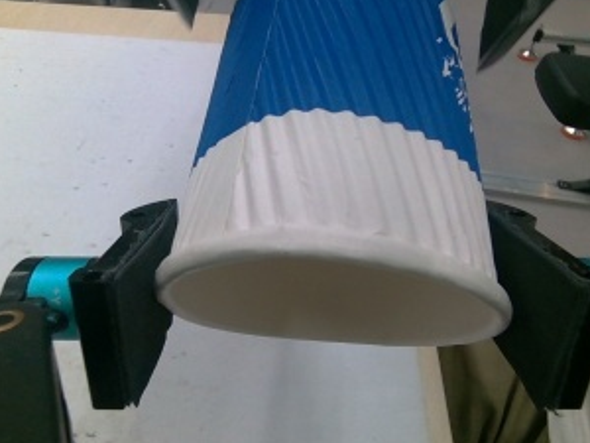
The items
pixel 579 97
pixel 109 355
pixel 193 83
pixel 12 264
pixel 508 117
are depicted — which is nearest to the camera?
pixel 109 355

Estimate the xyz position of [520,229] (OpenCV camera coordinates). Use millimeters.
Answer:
(47, 2, 90)

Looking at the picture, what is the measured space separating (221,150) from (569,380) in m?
0.076

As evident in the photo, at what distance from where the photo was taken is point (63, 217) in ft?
0.893

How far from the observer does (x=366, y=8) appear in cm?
8.3

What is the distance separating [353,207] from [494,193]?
1.244 metres

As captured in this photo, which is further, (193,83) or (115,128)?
(193,83)

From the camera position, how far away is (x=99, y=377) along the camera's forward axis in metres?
0.076

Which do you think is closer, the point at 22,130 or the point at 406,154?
the point at 406,154

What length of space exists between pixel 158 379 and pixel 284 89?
17.7 cm

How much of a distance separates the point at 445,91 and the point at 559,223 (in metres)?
1.216

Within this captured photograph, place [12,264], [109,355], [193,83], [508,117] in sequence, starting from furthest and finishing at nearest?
[508,117]
[193,83]
[12,264]
[109,355]

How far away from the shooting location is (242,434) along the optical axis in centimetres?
19.3

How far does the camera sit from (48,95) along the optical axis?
1.192ft

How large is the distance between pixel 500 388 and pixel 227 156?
0.299 meters

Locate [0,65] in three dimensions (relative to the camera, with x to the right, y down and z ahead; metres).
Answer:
(-0.277, -0.147, 0.392)

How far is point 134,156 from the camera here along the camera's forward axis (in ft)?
1.036

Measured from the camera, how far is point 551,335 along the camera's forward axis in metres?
0.078

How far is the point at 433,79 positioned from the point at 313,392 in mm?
169

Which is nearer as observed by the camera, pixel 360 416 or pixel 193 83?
pixel 360 416

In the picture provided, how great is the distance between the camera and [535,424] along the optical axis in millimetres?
295

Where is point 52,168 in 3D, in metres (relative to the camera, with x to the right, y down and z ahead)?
(-0.176, -0.038, 0.302)

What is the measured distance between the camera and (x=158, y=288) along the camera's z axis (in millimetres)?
84
